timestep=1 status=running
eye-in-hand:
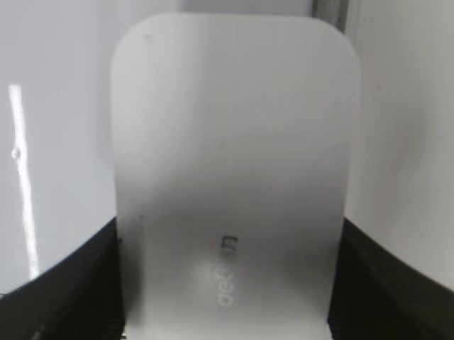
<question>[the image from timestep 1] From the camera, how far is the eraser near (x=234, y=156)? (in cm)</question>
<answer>8.5 cm</answer>
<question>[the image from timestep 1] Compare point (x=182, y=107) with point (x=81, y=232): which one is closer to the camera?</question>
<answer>point (x=182, y=107)</answer>
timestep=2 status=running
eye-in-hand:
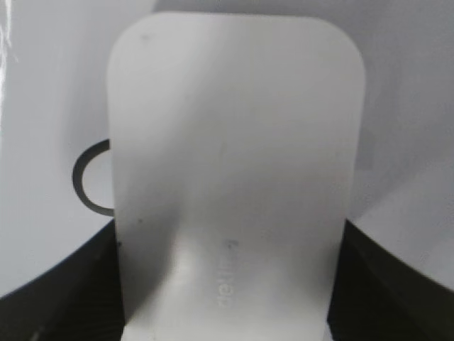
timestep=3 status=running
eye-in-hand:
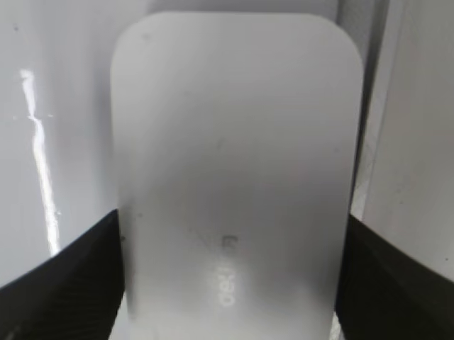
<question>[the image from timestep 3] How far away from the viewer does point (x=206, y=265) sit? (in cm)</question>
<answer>10.2 cm</answer>
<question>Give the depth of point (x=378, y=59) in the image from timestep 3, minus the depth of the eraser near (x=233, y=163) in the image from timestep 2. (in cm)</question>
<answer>2.8 cm</answer>
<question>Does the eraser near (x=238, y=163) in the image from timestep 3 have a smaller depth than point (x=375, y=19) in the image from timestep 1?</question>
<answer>yes</answer>
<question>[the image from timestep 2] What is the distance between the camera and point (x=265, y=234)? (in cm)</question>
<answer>8.9 cm</answer>
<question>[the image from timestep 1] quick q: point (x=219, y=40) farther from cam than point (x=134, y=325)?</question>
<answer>no</answer>
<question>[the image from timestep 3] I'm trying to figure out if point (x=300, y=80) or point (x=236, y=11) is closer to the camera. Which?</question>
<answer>point (x=300, y=80)</answer>
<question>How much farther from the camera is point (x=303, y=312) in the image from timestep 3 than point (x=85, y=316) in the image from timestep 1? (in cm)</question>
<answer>3.2 cm</answer>
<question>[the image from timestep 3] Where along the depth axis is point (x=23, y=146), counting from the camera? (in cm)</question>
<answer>13.4 cm</answer>
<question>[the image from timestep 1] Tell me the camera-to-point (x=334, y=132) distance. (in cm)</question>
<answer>8.4 cm</answer>
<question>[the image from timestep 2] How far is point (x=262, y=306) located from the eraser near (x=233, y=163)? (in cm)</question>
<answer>4.2 cm</answer>
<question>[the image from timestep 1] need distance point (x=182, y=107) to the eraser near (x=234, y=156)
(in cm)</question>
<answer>1.7 cm</answer>
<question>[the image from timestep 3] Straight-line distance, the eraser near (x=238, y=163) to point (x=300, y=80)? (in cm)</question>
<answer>2.6 cm</answer>
